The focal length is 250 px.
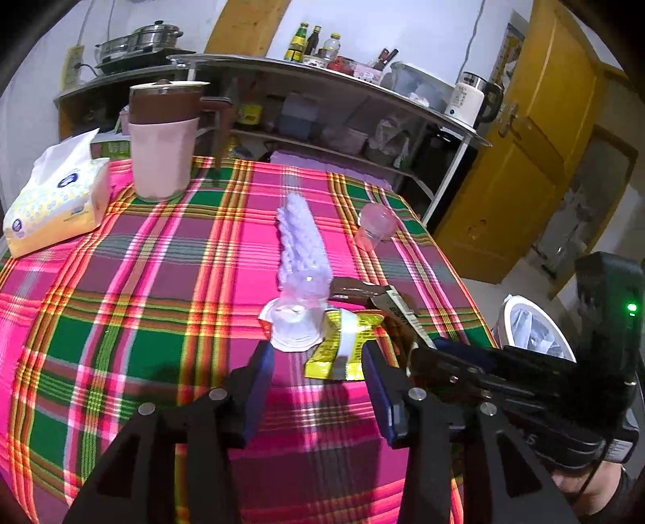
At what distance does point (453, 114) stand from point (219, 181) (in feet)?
2.818

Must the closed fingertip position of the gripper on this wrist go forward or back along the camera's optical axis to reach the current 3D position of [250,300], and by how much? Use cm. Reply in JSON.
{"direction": "forward", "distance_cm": 4.7}

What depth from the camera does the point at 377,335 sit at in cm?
18.8

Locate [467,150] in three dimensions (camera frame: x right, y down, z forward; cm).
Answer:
(67.0, -60.1, 86.4)

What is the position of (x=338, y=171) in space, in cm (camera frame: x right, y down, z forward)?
(7.7, -46.9, 97.7)

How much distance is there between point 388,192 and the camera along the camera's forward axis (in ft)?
1.335

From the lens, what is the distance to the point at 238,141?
1.004 metres

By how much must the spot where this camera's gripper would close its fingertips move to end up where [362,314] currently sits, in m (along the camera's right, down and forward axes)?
(0.029, -0.013, 0.034)

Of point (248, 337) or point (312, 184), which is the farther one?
point (312, 184)

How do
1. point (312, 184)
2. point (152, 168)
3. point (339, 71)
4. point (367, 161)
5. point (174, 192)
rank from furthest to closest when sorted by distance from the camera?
point (367, 161) → point (339, 71) → point (312, 184) → point (174, 192) → point (152, 168)

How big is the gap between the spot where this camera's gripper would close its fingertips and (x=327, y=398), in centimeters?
3.9

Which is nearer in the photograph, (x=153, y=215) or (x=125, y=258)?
(x=125, y=258)

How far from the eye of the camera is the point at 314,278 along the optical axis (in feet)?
0.591

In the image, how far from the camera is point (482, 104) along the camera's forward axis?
57.3cm

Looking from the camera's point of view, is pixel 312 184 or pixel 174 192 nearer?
pixel 174 192

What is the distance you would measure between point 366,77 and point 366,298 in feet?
3.654

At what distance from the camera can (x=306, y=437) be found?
120mm

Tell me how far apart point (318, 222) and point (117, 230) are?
0.723 feet

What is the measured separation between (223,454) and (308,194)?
31.8 centimetres

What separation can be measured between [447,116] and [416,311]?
0.873 metres

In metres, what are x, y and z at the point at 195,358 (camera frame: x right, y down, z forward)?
(-0.077, 0.047, 0.134)

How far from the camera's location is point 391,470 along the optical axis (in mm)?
114

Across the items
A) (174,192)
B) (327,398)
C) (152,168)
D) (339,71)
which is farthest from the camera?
(339,71)

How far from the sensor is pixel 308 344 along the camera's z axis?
16.3cm

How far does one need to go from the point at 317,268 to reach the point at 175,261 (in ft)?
0.385

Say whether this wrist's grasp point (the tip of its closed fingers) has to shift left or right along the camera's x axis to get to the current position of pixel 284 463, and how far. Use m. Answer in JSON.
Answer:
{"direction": "left", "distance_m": 0.019}

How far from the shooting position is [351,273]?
232 millimetres
